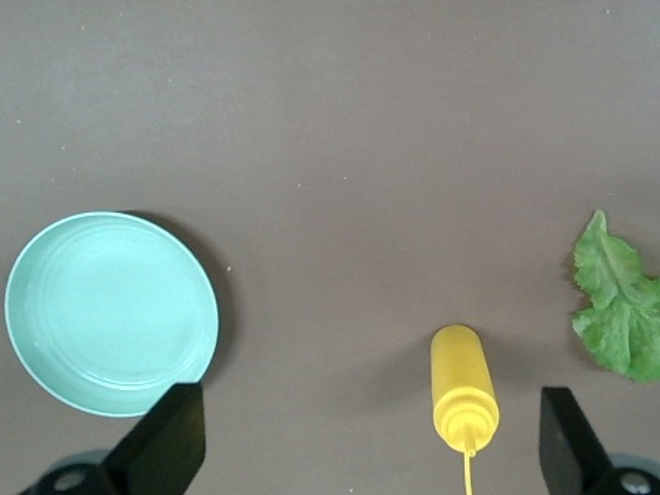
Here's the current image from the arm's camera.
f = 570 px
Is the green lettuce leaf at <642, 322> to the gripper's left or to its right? Right
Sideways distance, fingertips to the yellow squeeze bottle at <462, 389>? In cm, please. 4.7 cm right
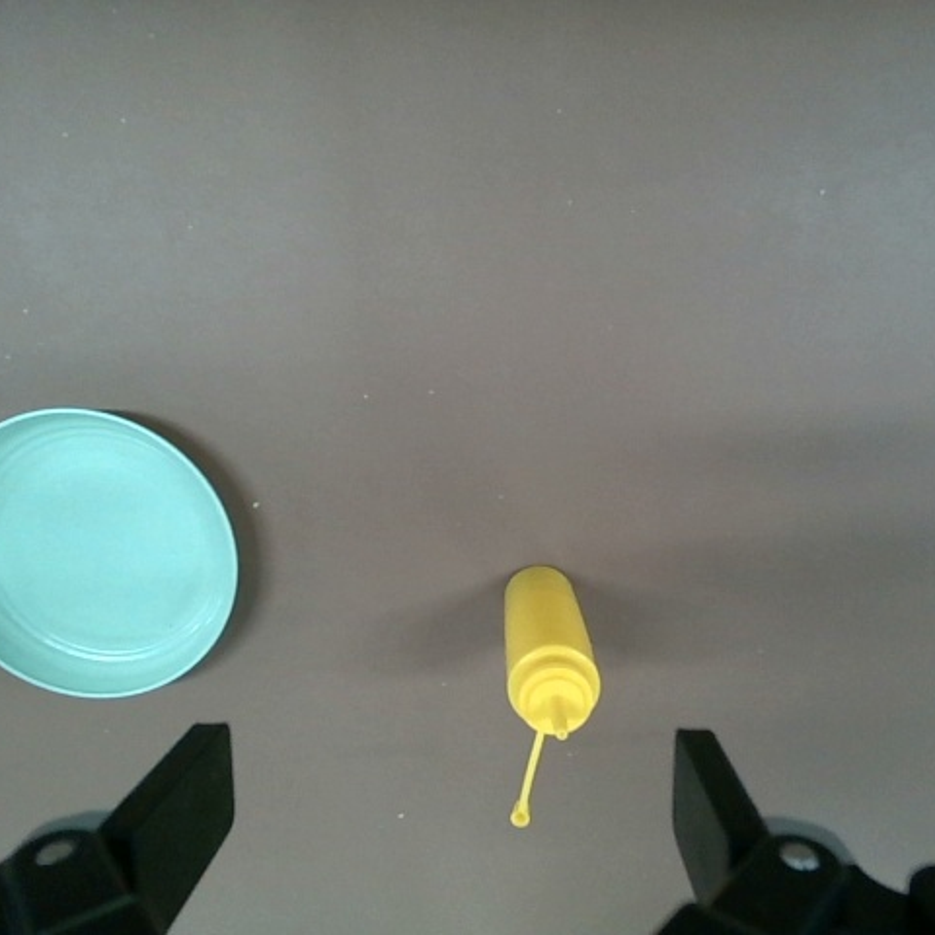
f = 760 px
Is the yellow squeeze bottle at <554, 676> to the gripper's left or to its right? Right
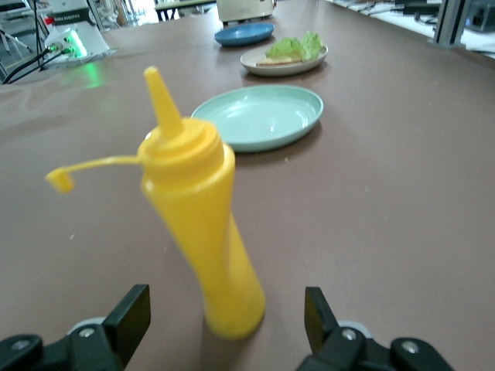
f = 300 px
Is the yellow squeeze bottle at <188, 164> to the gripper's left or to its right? Left
